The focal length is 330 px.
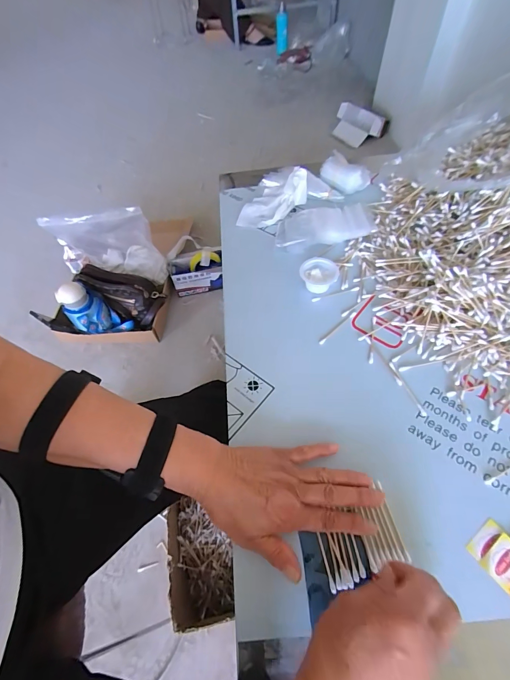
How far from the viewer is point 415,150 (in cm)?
53.0

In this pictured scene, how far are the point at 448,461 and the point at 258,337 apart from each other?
0.866ft

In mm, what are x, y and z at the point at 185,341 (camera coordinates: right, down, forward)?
(-217, 5, 1018)

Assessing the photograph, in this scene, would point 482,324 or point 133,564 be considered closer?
point 482,324

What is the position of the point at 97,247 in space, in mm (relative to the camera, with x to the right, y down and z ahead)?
(-454, -266, 936)

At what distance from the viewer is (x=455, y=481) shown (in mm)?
331

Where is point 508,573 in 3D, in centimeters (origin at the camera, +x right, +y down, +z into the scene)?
(22.2, 20.5, 28.5)

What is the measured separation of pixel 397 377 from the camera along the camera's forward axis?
1.294 ft

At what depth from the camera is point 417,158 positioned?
53.6cm

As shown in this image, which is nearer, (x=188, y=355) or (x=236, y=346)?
(x=236, y=346)

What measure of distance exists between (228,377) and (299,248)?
242 millimetres

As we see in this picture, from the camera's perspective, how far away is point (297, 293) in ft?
1.594

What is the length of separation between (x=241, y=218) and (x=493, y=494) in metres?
0.521

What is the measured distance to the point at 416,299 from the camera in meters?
0.430

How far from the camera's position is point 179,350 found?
3.313 feet

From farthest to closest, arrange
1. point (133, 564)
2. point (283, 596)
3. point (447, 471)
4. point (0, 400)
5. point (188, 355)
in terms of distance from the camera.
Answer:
point (188, 355) > point (133, 564) > point (447, 471) > point (283, 596) > point (0, 400)

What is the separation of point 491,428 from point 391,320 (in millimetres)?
168

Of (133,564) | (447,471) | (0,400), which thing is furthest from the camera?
(133,564)

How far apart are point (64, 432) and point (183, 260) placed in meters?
0.876

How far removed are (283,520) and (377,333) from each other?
25.8 cm

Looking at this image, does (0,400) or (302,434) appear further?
(302,434)

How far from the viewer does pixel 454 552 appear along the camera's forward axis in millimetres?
299

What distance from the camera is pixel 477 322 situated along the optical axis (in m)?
0.398
